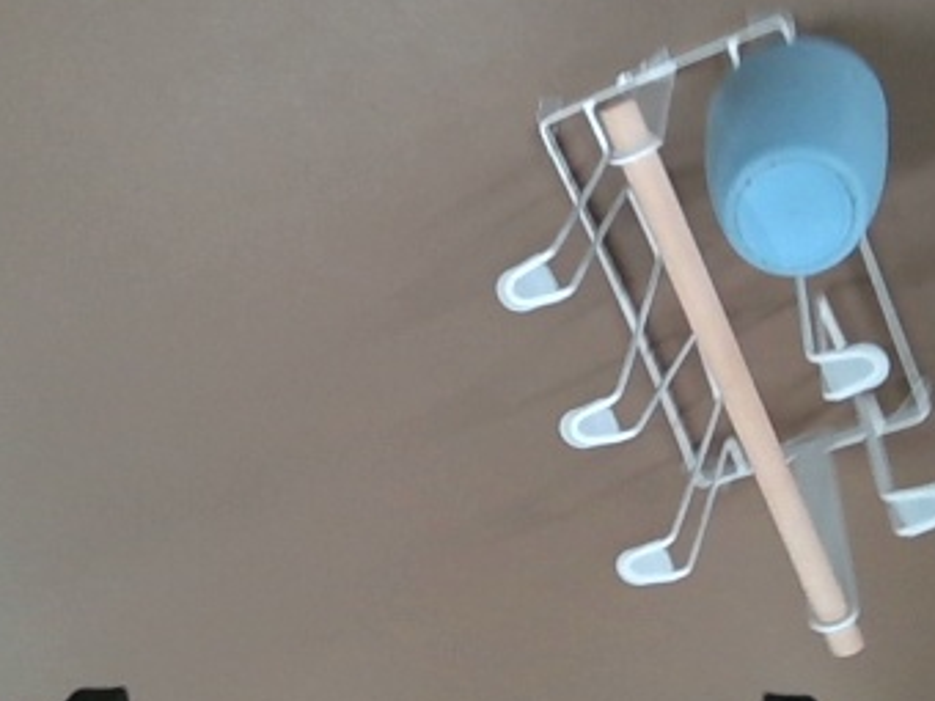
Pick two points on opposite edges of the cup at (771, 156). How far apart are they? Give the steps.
Physical size: about 7.0 cm
Edge pixels: (705, 156), (886, 156)
Size in pixels = 886 - 705 = 181 px
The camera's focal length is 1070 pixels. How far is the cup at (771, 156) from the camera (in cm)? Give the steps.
Depth = focal length * physical size / size in pixels = 1070 * 7.0 / 181 = 41.4 cm
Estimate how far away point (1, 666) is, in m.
0.797
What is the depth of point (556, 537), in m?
0.661
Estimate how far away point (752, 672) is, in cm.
67.6
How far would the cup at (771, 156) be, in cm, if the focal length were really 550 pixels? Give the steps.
Depth = focal length * physical size / size in pixels = 550 * 7.0 / 181 = 21.3 cm
